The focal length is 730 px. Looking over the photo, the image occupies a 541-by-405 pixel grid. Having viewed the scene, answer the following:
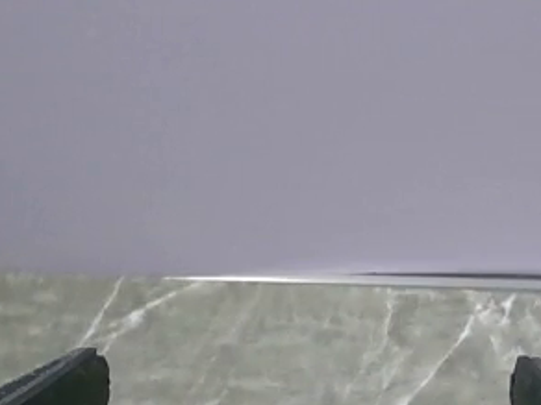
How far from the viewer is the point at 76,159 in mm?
537

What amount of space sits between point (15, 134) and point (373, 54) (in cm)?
25.0

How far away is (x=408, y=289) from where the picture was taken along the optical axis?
606 mm

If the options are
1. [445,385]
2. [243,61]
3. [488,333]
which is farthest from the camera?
[488,333]

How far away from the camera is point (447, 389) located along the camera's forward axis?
0.533 metres

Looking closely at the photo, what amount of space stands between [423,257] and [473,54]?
0.197 m

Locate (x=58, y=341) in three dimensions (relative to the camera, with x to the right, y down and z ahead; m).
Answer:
(-0.164, 0.109, 0.571)

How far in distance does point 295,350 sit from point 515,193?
210 mm

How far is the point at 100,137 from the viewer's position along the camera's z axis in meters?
0.522

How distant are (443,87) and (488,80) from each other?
0.029m

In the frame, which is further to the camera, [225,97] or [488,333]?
[488,333]

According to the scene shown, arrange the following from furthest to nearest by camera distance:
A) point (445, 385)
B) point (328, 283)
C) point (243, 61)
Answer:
point (328, 283), point (445, 385), point (243, 61)

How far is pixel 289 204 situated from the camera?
562mm

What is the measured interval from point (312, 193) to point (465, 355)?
0.177 m

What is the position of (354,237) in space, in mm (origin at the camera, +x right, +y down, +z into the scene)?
(69, 29, 588)

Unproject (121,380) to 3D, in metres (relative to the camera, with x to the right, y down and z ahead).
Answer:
(-0.111, 0.134, 0.544)

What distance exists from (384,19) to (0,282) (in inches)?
14.92

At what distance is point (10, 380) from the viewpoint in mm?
545

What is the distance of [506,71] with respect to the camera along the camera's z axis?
473 mm

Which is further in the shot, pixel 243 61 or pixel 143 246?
pixel 143 246

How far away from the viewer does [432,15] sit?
44.8cm

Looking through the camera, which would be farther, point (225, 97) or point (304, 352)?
point (304, 352)

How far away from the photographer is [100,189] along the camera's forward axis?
0.555m
